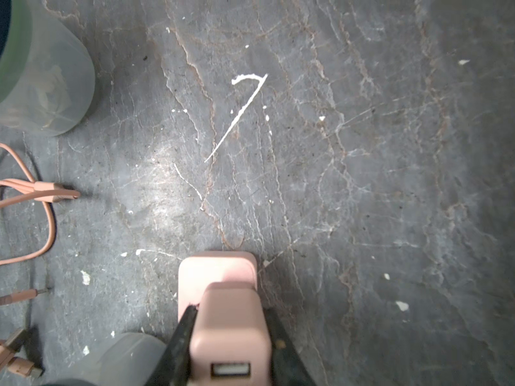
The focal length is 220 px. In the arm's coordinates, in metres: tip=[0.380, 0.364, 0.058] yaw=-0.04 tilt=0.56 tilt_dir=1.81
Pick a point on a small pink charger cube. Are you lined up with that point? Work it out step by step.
Small pink charger cube: pixel (228, 328)
Spot straight below the gripper: (235, 316)
Offset right in the picture ~ 0.003 m
Offset up in the picture ~ 0.009 m (as if seen from straight overhead; perspective puts the point's pixel below the landing spot)
Picture right, in the arm's axes = (cos(yaw), sin(yaw)) = (cos(-0.04), sin(-0.04)) = (0.999, -0.040)
Picture up, in the arm's axes = (-sin(yaw), cos(yaw)) = (0.040, 0.999)
Move = offset right * picture right + offset up * picture up = 0.003 * (0.999, -0.040) + 0.009 * (0.040, 0.999) = (0.003, 0.009) m
Goal = tip + move = (0.380, 0.364) + (0.003, 0.009) = (0.383, 0.373) m
Length of the move = sqrt(0.003**2 + 0.009**2) = 0.009 m
Lined up (within 0.02 m)? 0.009 < 0.02, so yes
